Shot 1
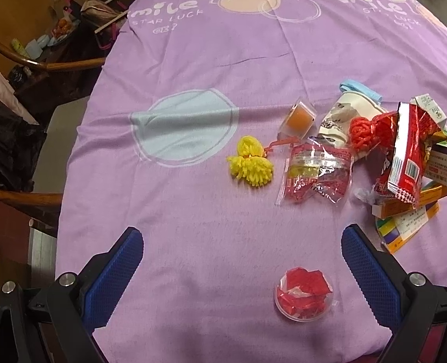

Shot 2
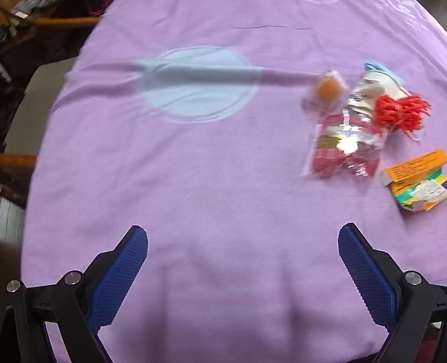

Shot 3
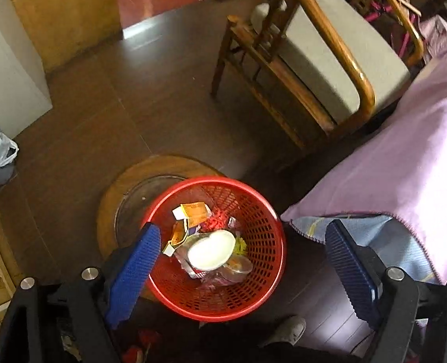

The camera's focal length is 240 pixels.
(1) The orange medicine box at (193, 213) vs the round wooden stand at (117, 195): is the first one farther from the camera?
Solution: nope
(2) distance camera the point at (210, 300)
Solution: 35.5 cm
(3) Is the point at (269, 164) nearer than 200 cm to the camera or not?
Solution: yep
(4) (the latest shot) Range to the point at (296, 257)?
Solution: 90.9 cm
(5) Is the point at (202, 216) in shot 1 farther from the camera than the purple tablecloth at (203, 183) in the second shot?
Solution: yep
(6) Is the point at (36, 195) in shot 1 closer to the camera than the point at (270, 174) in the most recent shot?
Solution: yep
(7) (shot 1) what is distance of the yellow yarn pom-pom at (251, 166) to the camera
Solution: 26.9 cm
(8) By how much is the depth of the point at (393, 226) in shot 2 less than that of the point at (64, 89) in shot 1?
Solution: 57.3 cm
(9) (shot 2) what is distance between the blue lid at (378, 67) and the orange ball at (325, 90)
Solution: 10.4 cm
